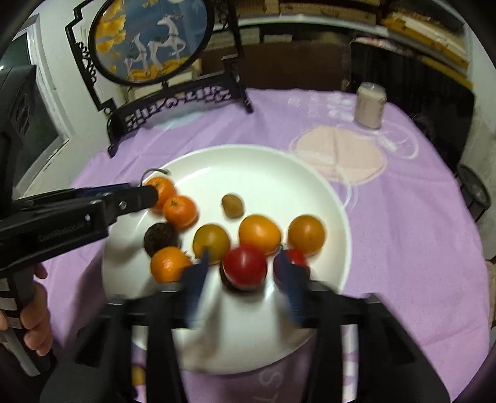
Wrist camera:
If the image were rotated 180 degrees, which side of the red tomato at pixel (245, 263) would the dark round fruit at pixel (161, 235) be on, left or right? Right.
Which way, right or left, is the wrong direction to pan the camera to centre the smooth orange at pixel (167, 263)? Right.
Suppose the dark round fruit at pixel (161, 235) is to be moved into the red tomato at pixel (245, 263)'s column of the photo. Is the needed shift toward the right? Yes.
